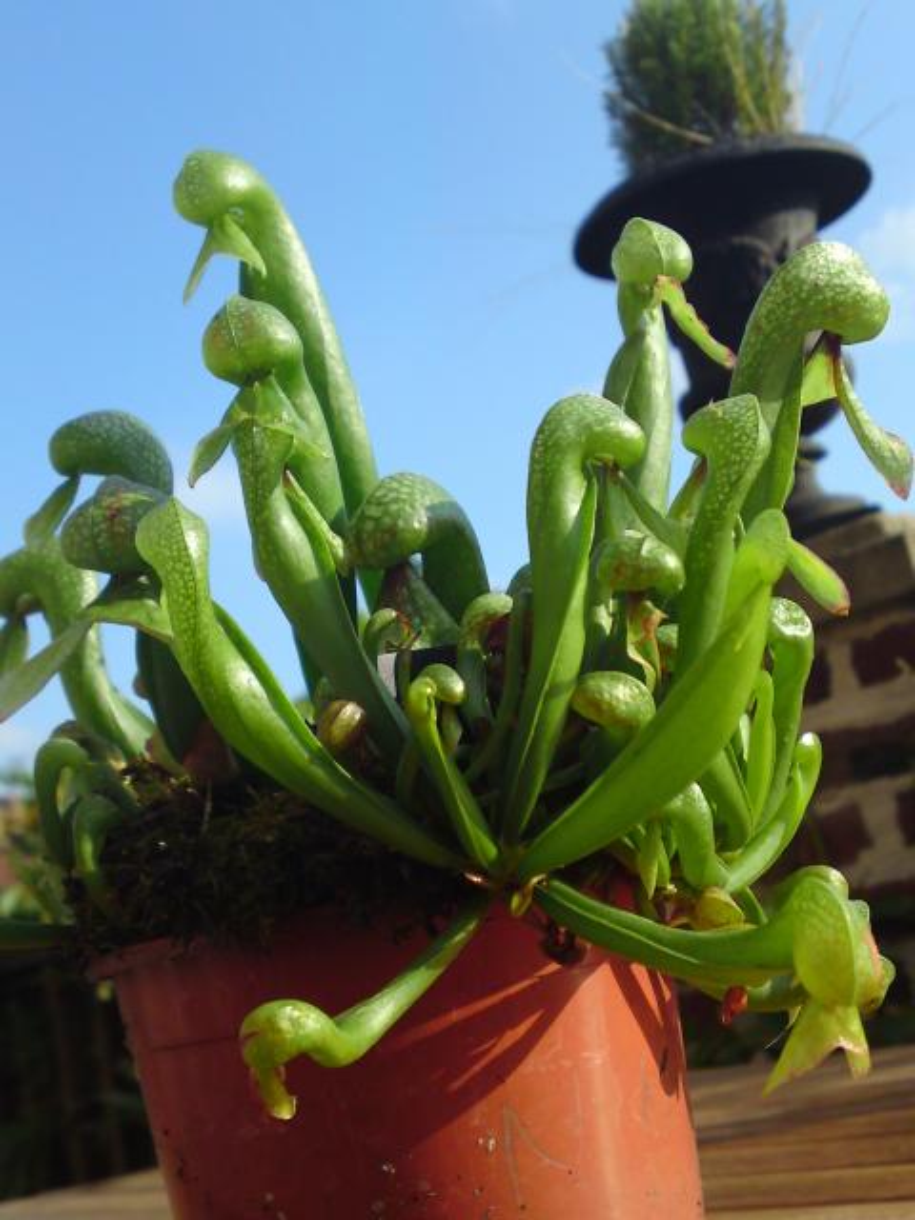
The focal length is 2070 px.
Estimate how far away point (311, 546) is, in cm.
45.8
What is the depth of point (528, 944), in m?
0.45
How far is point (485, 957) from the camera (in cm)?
45.0
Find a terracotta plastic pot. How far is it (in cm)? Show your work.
Pixel: (427, 1089)
Endpoints: (136, 1055), (685, 1100)
Span in the image = √((685 - 136)² + (1100 - 1055)²) = 551 px
True span ≈ 12.0 cm
Distance = focal length × true span / span in the image = 2070 × 12.0 / 551 = 45.1 cm
